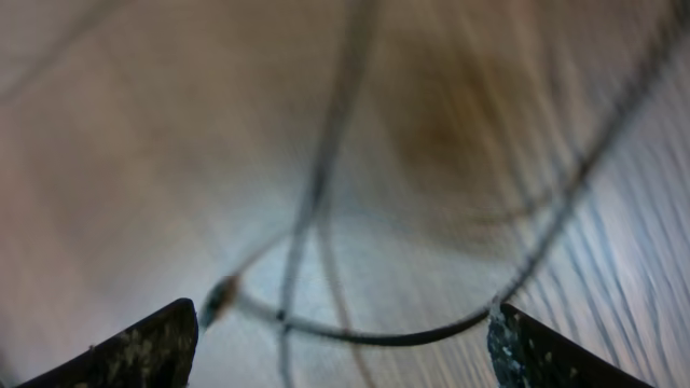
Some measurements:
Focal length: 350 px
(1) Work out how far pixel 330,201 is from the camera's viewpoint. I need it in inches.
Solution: approx. 6.3in
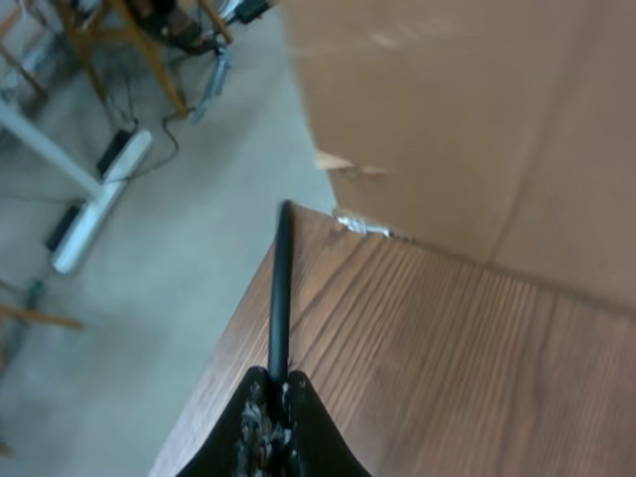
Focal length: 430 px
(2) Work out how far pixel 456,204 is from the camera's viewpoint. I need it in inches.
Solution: approx. 13.3in
